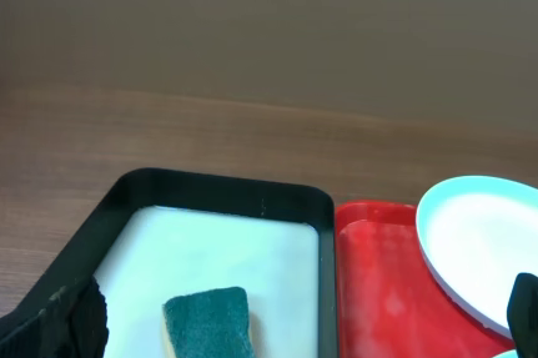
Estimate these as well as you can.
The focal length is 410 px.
Want the red tray @ (408,333) farther from the image centre? Push it from which side, right or left?
A. left
B. right
Answer:
A
For the longest reach from an image edge to the red tray @ (408,333), should the arm enter from the left or right edge?
A. left
B. right
Answer:
A
